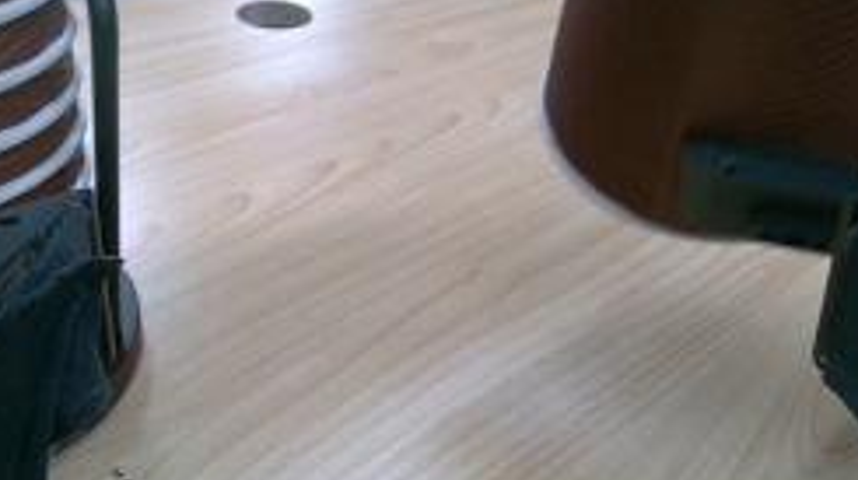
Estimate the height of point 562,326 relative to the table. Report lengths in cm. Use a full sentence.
Point 562,326 is 0.0 cm above the table.
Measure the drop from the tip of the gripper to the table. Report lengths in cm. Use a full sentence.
The fingertips are 12.1 cm off the table.
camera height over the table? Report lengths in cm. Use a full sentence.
The camera is 19.1 cm above the table.
